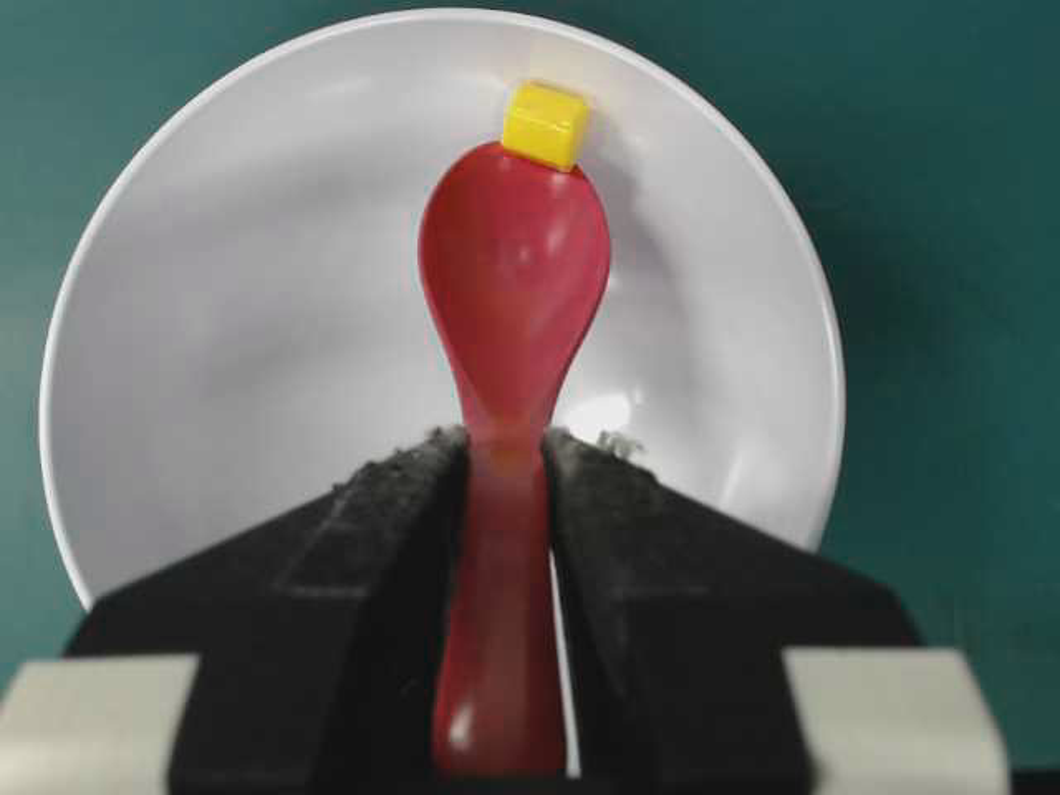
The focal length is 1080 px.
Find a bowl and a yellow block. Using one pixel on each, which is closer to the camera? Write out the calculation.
Bowl: at (250, 332), depth ≈ 24.1 cm
Yellow block: at (544, 125), depth ≈ 19.7 cm
Comparison: 19.7 < 24.1
Answer: yellow block
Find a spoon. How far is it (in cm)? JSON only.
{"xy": [509, 280], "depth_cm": 19.0}
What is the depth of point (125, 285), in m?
0.214
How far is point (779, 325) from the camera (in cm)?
20.7
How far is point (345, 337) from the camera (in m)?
0.253
